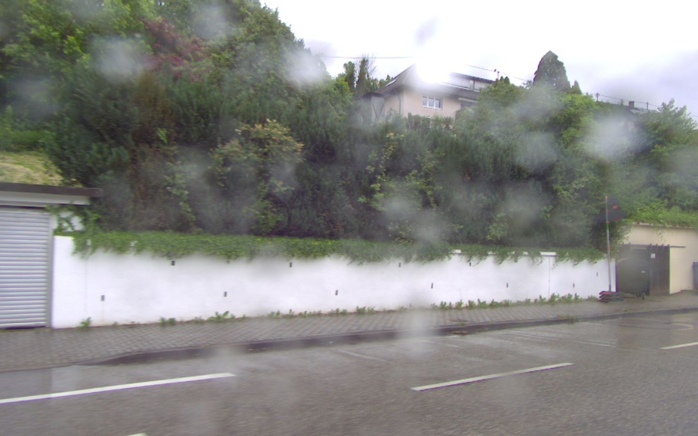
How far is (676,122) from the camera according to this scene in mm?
30266

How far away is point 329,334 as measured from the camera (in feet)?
39.9

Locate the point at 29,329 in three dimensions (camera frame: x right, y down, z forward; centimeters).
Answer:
(-584, 195, 851)

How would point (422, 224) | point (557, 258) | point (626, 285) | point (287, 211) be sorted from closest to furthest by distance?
point (287, 211)
point (422, 224)
point (557, 258)
point (626, 285)

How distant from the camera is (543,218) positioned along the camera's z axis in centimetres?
1719

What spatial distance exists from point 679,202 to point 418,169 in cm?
2127

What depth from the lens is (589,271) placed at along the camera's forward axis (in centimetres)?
1828

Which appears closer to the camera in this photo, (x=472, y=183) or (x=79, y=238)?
(x=79, y=238)

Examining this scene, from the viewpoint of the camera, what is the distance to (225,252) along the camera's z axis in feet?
34.6

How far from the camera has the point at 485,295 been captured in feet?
50.2

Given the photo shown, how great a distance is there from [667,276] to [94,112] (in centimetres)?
2663

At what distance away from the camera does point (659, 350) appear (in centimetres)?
823

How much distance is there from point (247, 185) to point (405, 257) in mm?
4749

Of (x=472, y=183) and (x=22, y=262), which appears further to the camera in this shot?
(x=472, y=183)

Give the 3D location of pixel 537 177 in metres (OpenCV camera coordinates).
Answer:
(6.13, -1.24, 16.97)

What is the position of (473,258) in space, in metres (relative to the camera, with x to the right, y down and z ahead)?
(3.63, 1.17, 14.99)

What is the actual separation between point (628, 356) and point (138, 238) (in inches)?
339

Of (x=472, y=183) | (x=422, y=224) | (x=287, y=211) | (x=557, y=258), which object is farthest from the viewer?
(x=557, y=258)

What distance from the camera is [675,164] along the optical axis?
1161 inches

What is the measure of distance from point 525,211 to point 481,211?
1963mm

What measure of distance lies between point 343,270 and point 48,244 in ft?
21.6

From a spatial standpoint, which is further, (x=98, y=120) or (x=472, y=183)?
(x=472, y=183)

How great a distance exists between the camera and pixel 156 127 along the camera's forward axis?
10.0m
